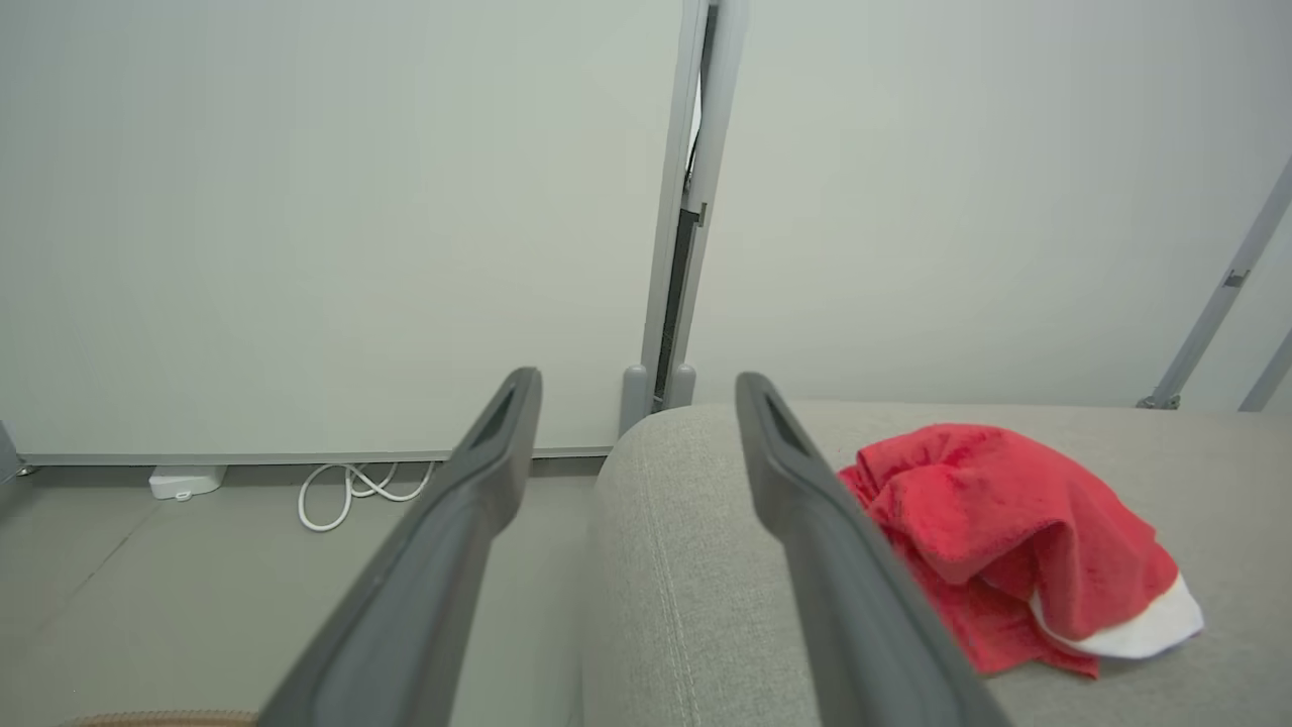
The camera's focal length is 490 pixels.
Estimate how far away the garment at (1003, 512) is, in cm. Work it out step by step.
Physical span ≈ 14.1 cm
Edges: (941, 424), (1106, 658)
Span in the image = √((1106 - 941)² + (658 - 424)²) = 286 px
Depth = focal length · physical span / span in the image = 490 · 14.1 / 286 = 24.2 cm
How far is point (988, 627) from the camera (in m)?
0.25
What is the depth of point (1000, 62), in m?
0.64
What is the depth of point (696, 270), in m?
0.74
